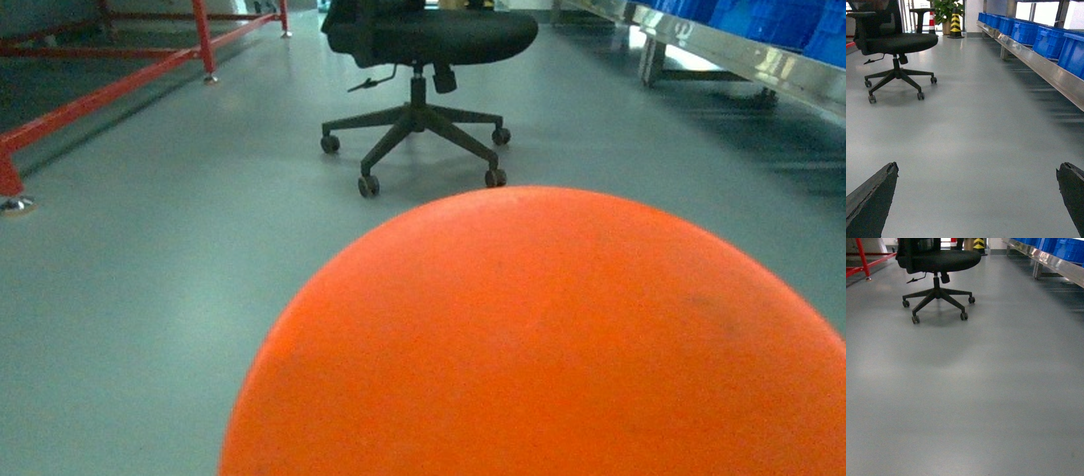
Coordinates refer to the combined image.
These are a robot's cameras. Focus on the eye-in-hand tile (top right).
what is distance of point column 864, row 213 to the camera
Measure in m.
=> 0.073 m
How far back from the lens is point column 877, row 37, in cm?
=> 154.3 cm
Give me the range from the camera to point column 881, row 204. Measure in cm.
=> 8.4 cm
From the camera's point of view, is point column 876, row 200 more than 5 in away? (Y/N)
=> N
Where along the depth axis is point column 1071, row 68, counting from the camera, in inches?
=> 38.3 in
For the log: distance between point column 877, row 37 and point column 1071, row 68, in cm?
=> 138.8 cm
